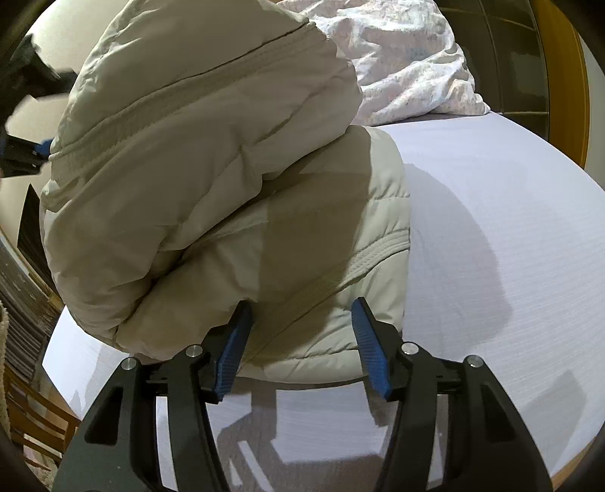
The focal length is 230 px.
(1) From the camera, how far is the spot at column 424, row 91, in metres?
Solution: 0.31 metres
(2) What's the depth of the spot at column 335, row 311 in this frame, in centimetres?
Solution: 12 centimetres
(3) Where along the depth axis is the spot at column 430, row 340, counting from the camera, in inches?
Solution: 5 inches
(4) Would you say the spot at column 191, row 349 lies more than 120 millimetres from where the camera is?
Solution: no
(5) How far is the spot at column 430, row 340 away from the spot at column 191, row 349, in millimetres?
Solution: 125 millimetres
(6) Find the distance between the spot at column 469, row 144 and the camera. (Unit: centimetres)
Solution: 24 centimetres
